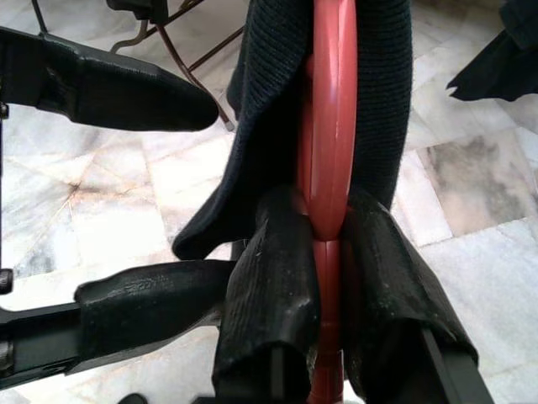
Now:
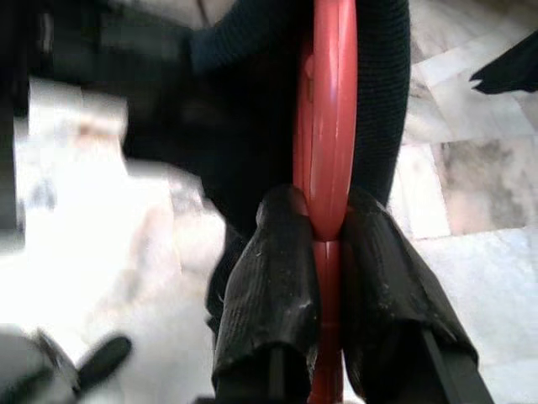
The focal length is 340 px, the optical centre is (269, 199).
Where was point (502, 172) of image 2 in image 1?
[491, 167]
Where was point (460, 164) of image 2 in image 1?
[448, 166]
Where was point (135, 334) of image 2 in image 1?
[149, 391]
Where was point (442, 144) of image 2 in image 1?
[428, 148]
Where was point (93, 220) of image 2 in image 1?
[93, 278]
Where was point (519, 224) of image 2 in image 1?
[519, 215]
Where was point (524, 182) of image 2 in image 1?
[515, 173]
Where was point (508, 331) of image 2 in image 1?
[529, 327]
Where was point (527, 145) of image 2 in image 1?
[510, 137]
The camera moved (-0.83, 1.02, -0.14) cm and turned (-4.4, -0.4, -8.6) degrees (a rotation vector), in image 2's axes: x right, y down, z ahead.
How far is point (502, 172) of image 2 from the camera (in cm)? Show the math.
Same point in image 1: (491, 167)
Lens distortion: small
Corrected for the turn = (491, 167) rotated by (4.4, 0.4, 8.6) degrees = (500, 175)
Disparity in y = 175 - 172 = 3 px, too small to triangulate
Depth: about 108.1 cm
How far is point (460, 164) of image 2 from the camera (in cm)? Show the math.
Same point in image 1: (448, 166)
Lens distortion: small
Corrected for the turn = (448, 166) rotated by (4.4, 0.4, 8.6) degrees = (457, 167)
Disparity in x = 457 - 460 = -3 px, too small to triangulate
Depth: about 108.0 cm
